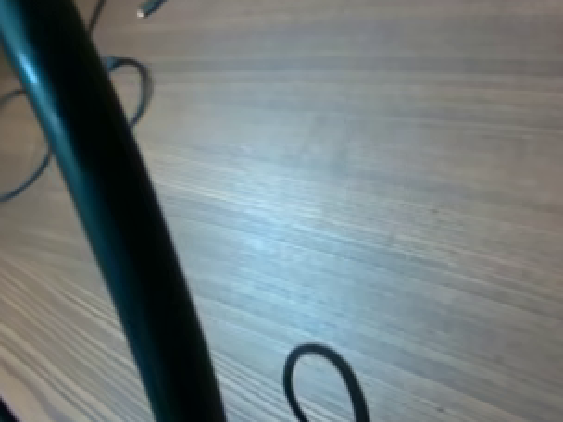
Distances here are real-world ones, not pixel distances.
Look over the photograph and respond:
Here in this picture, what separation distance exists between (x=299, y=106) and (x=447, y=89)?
0.13 m

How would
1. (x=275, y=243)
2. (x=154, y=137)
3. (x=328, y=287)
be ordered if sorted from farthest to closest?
(x=154, y=137) → (x=275, y=243) → (x=328, y=287)

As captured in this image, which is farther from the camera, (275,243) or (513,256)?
(275,243)

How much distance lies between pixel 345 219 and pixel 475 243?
0.10m

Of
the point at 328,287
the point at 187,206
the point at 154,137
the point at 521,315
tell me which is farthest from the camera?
the point at 154,137

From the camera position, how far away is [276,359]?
18.11 inches

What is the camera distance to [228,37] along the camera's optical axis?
2.050 ft

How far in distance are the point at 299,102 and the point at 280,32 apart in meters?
0.09

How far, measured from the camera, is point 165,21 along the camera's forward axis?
68.8 centimetres

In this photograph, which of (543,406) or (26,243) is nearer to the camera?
(543,406)

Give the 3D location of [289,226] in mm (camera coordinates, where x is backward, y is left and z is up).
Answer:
(-502, -6, -13)

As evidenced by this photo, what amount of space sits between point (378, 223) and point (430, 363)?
11.2 centimetres

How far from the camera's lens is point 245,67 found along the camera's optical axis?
59.8 centimetres

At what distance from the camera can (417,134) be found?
1.577ft

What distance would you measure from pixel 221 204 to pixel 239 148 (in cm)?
5.6

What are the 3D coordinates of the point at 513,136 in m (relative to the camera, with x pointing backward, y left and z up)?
(-0.445, -0.163, 0.052)

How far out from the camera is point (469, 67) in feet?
1.58

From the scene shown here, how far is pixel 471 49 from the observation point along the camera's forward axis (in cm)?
48.9

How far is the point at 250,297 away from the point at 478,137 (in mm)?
212

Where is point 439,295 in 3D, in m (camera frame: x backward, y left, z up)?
(-0.424, -0.108, -0.058)

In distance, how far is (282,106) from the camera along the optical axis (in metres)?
0.56

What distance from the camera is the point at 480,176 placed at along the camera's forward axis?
445mm

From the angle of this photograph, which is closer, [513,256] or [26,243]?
[513,256]
